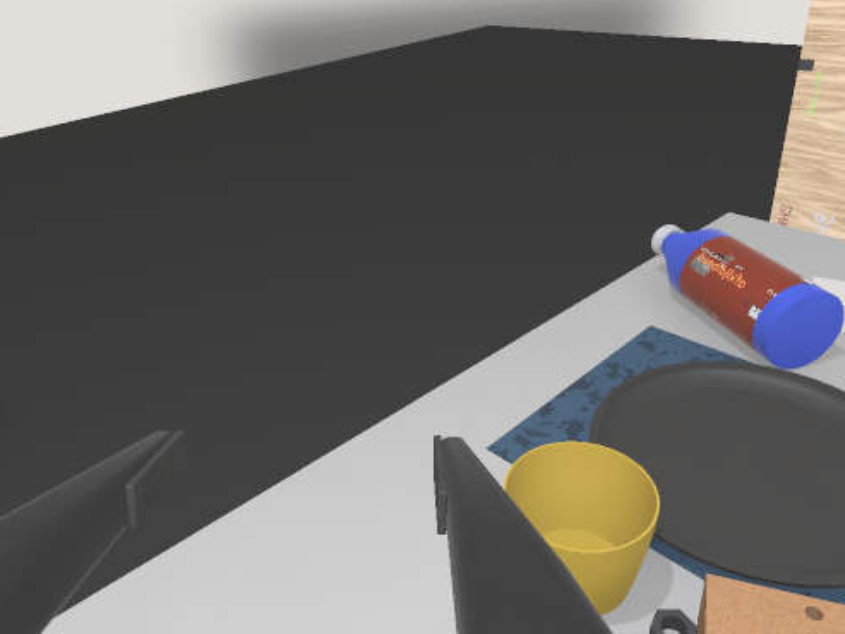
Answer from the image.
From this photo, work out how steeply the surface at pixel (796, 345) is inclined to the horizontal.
90 degrees
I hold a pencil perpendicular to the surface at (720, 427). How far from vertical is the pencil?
0 degrees
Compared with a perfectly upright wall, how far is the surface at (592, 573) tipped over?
7 degrees
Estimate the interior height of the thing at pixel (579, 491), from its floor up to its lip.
2in
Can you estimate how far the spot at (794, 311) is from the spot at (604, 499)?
8in
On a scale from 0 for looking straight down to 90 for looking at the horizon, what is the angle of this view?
60 degrees
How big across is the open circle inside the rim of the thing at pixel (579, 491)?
3in
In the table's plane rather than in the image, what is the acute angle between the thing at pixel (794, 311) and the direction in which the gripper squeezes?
75 degrees
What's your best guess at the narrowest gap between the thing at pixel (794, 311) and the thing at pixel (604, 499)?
8in
